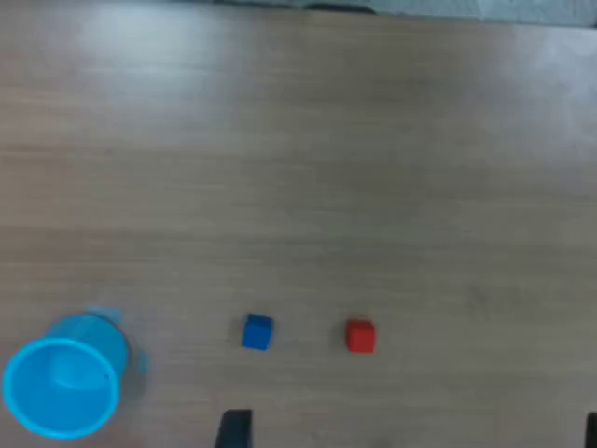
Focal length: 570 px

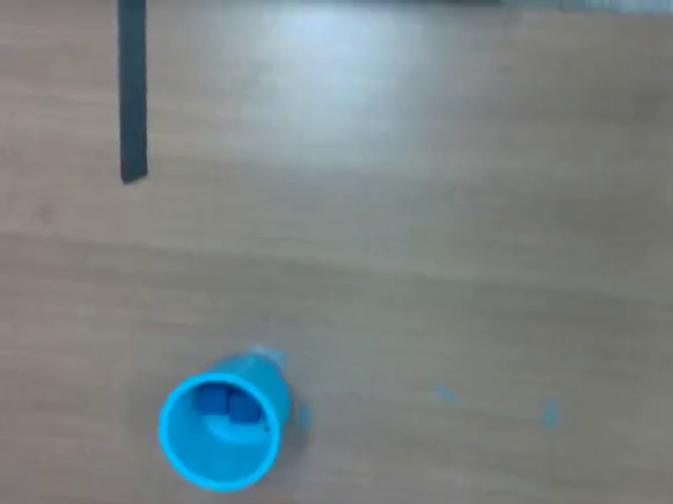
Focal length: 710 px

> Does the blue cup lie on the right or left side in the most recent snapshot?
left
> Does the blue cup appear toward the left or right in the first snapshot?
left
